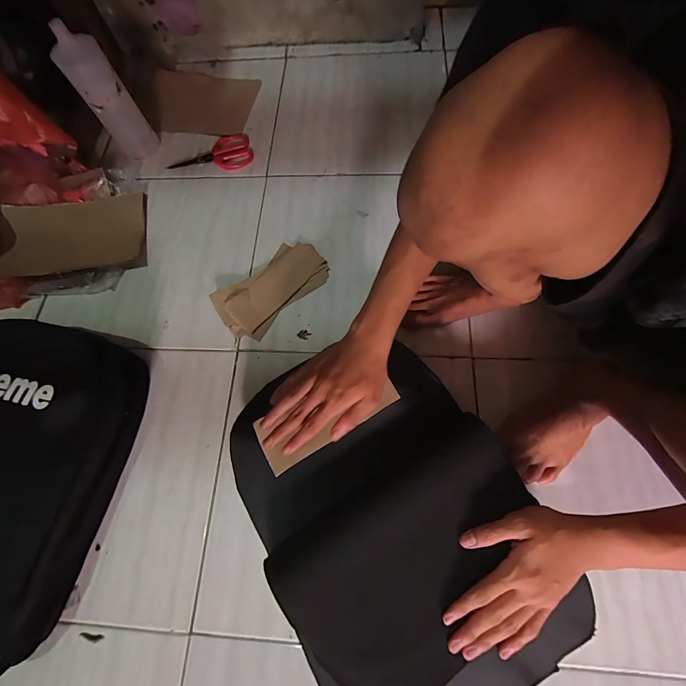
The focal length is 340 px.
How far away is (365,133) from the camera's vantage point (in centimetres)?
80.7

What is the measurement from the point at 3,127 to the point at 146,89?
0.601m

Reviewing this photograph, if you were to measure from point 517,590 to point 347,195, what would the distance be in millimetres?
679

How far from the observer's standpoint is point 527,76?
14.9cm

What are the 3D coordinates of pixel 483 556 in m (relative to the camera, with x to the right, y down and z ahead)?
(0.150, 0.228, 0.363)

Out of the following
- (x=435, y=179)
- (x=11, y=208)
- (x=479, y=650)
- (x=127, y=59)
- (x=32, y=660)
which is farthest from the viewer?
(x=127, y=59)

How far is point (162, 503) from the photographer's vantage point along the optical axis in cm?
51.3

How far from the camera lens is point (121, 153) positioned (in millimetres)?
821

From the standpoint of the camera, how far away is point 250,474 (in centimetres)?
47.1

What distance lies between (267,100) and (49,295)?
25.73 inches

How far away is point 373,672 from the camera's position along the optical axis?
336 millimetres

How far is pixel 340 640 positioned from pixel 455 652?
11.9 centimetres

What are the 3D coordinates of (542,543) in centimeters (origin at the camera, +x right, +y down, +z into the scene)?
(20.3, 20.5, 34.6)

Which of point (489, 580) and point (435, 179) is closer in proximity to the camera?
point (435, 179)

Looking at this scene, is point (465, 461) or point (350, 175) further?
point (350, 175)

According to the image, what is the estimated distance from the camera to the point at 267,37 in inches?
35.67

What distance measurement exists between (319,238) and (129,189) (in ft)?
1.479

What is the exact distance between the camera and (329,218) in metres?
0.685

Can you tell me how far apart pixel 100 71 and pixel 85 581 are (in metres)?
0.887

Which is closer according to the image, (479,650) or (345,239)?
(479,650)

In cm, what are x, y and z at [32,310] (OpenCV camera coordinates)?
(-61.5, -6.5, 67.3)

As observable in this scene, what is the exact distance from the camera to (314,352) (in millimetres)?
586

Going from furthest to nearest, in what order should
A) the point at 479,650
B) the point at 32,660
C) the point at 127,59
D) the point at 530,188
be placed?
the point at 127,59 > the point at 32,660 > the point at 479,650 > the point at 530,188
